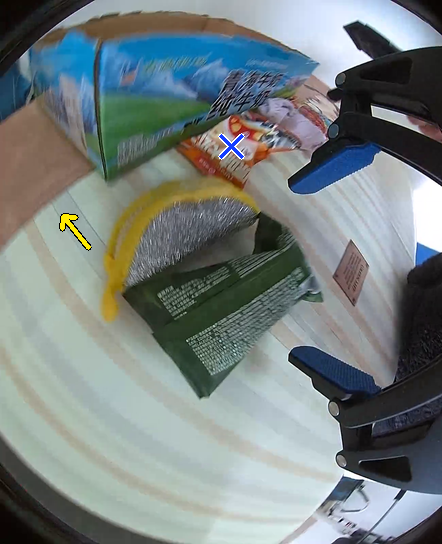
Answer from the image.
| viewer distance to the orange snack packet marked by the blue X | 14.5 centimetres |
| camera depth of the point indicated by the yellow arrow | 9.3 centimetres |
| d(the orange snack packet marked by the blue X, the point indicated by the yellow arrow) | 13.3 centimetres |
